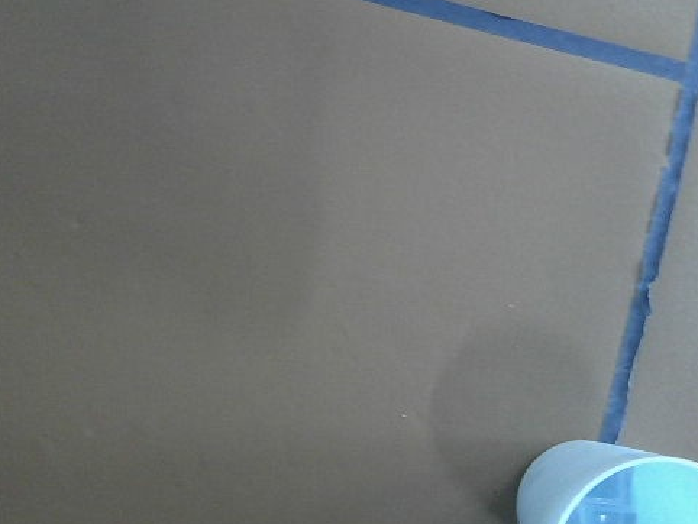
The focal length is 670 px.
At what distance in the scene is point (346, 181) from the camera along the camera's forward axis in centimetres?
30.9

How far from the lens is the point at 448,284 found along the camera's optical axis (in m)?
0.31

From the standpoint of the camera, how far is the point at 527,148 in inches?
12.23

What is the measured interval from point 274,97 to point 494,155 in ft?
0.34

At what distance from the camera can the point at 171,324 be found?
0.998 ft

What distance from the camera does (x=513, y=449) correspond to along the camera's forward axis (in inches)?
11.89

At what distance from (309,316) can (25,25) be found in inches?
7.16

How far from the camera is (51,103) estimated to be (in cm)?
31.0

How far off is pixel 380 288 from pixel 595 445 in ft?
0.38

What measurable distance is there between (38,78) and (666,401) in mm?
321

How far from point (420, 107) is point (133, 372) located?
0.18 m

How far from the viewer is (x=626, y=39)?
31.4cm

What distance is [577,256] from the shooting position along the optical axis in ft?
1.01

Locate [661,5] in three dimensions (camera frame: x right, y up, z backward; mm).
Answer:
(148, 122, -316)

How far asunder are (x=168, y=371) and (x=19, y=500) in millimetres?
85

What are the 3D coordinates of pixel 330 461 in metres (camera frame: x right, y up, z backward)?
(-0.008, -0.089, -0.301)

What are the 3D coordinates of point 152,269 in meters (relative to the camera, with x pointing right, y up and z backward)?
(-0.087, -0.004, -0.306)

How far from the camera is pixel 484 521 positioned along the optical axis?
0.30 metres
